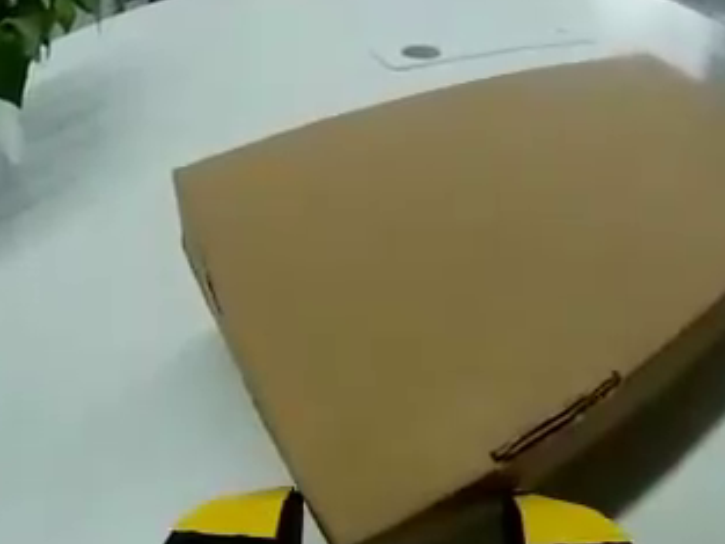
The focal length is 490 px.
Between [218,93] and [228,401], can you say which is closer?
[228,401]

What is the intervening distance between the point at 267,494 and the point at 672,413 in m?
0.189

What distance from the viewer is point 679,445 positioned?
178 millimetres

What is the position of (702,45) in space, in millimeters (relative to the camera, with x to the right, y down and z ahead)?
(505, -346, 544)

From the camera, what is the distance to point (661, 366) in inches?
4.73

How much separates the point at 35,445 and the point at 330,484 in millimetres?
195

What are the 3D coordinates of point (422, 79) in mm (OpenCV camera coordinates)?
(54, -179, 427)

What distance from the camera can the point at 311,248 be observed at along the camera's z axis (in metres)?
0.144

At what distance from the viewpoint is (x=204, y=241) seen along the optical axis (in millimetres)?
154

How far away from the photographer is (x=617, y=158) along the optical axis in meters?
0.166

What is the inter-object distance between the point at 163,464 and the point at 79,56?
0.682 meters

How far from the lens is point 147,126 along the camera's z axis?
0.407 metres

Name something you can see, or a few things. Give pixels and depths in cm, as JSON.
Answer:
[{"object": "shoe box", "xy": [510, 281], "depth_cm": 13.0}]

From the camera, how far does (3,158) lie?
0.372 m

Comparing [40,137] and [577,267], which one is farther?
[40,137]

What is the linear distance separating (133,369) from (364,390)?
0.169 m

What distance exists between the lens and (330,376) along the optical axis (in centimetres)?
11.6
